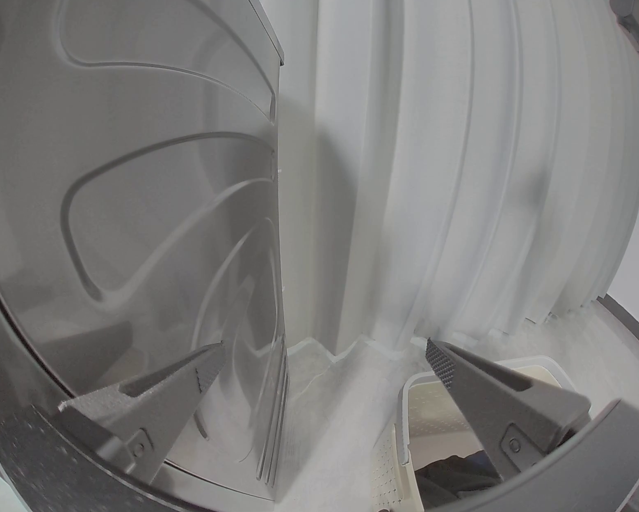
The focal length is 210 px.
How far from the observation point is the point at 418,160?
473 mm

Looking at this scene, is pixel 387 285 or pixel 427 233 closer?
pixel 427 233

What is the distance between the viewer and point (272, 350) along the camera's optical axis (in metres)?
0.338

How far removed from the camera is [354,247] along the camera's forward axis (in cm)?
52.5

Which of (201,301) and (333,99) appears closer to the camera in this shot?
(201,301)

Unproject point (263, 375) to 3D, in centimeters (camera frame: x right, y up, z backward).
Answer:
(-7.9, -16.9, -27.8)

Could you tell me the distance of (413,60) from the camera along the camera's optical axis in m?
0.373

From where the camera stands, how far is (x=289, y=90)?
1.209ft

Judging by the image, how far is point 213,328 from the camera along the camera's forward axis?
14.2 centimetres

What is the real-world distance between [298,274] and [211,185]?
0.481 metres

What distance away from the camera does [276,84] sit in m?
0.236

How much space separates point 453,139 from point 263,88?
1.433 ft

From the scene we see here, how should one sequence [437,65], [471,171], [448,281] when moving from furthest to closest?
[448,281] > [471,171] > [437,65]

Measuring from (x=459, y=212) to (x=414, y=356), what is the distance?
21.00 inches

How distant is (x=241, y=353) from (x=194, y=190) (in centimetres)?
16.3

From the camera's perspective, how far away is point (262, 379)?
0.276 metres

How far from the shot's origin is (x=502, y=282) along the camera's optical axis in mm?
623

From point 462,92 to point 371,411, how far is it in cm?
86.8

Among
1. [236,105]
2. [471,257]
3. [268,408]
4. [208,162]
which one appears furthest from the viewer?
[471,257]

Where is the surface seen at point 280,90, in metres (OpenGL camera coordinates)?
(-0.080, 0.334, -0.356)

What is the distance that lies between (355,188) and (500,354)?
2.963ft

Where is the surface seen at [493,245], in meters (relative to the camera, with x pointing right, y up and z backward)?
(0.593, 0.026, -0.605)

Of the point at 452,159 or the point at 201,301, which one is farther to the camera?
the point at 452,159
